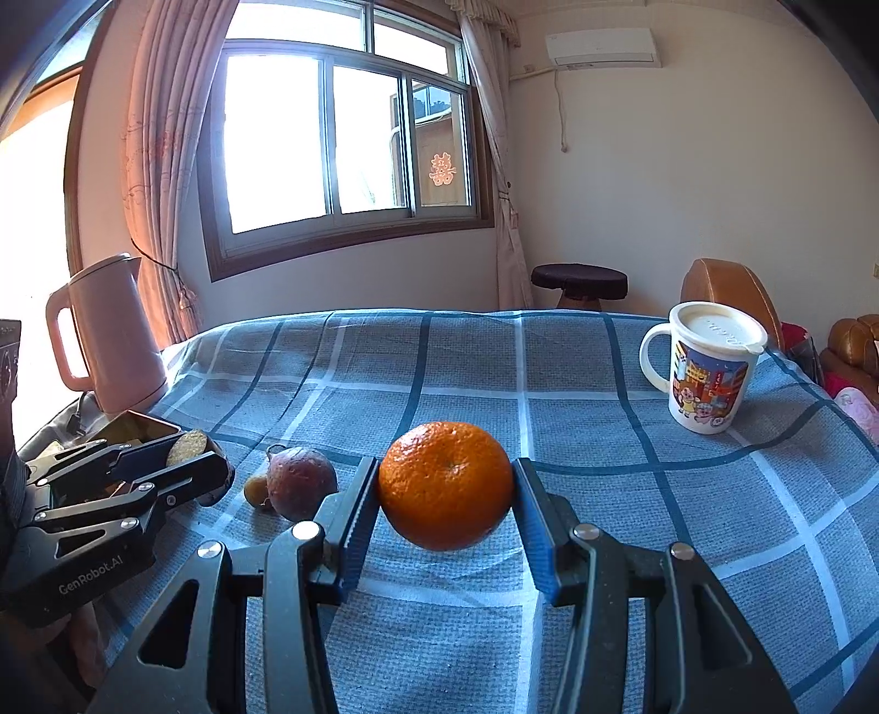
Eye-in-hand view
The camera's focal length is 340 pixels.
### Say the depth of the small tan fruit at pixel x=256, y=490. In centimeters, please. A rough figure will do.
Somewhere near 20 cm.

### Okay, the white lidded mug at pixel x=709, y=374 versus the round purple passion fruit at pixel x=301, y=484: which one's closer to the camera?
Going with the round purple passion fruit.

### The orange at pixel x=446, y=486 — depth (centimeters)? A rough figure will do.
I'd say 10 cm.

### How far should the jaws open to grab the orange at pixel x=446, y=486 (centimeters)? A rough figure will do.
About 4 cm.

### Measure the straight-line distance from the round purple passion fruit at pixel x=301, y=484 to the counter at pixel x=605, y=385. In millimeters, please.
About 285 mm, straight-line.

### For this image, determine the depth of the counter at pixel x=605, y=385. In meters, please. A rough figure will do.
Roughly 0.31 m from the viewpoint.

